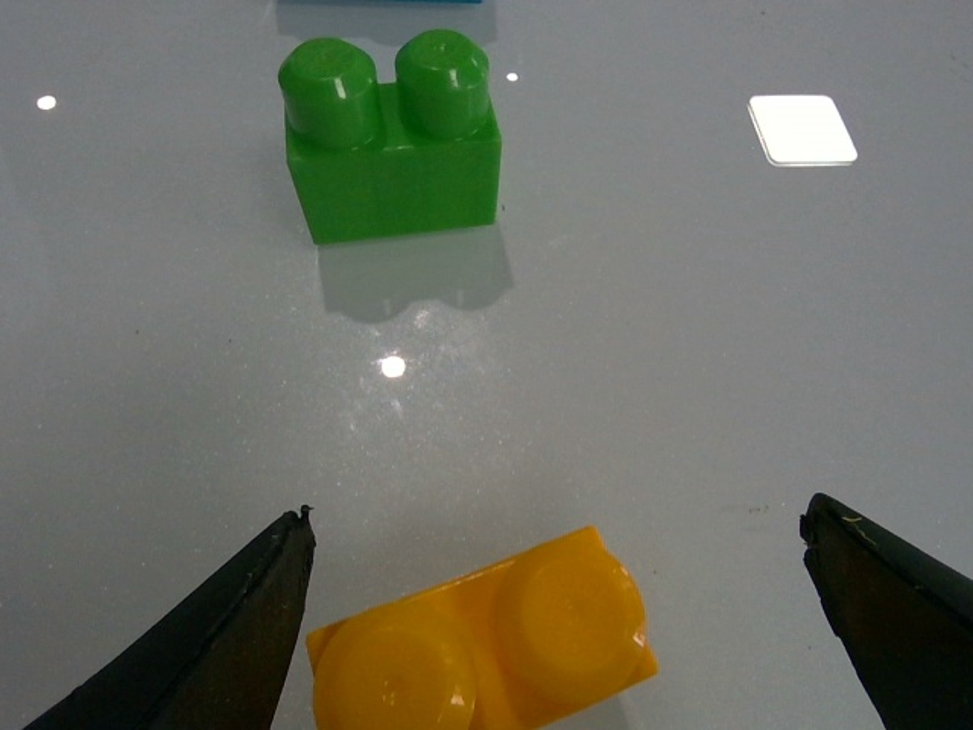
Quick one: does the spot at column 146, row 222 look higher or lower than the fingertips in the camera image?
Higher

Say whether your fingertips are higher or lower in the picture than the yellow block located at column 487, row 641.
Higher

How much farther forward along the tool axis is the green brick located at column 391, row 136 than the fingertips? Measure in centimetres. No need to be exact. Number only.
11

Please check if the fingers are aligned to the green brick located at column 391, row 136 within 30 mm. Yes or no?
No

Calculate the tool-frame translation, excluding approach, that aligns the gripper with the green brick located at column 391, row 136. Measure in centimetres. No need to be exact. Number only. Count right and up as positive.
-4, 4

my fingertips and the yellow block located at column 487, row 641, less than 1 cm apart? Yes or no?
No

